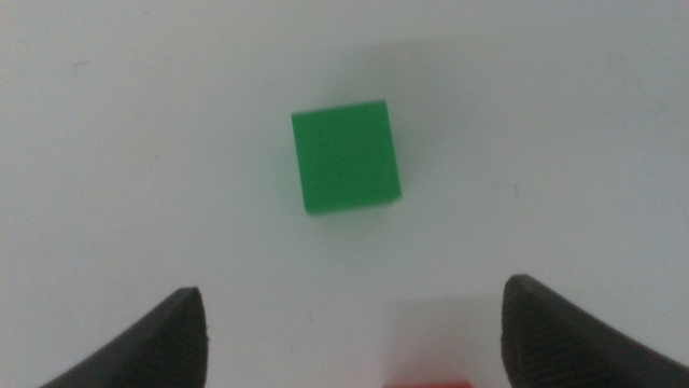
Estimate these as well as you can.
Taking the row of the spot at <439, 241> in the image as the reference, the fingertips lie below it.
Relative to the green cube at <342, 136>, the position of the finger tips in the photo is lower.
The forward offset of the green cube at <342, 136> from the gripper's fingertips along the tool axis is 149 millimetres.
